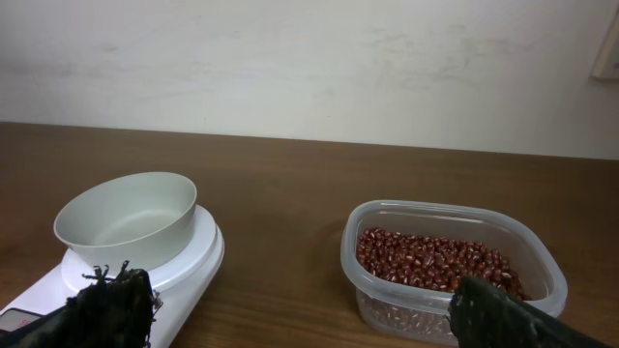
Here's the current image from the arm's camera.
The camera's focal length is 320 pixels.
Distance from the fingertips to the scale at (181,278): 22 centimeters.
For the fingertips to be even with the bowl at (123,221), the arm must advance 21 centimeters.
With respect to the gripper tips, the lateral displacement of the bowl at (123,221) is 20 centimeters to the left.
